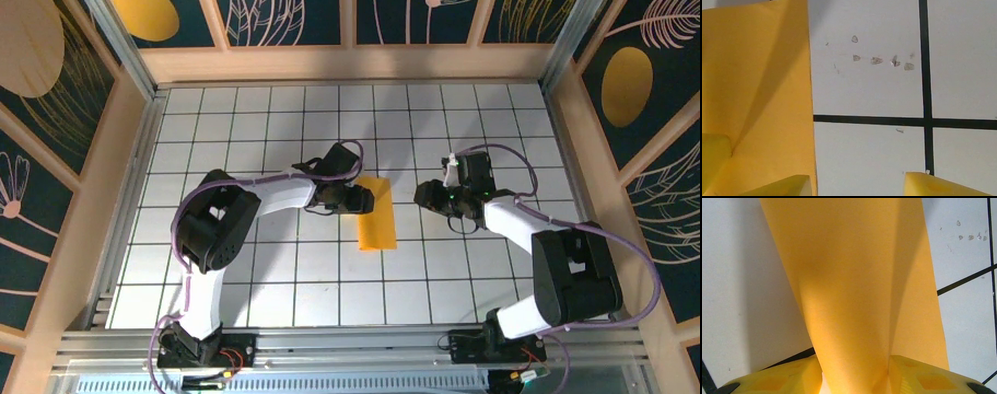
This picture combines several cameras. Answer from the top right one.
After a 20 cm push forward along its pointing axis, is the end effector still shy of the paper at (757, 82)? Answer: No.
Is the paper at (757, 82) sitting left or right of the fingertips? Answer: Left.
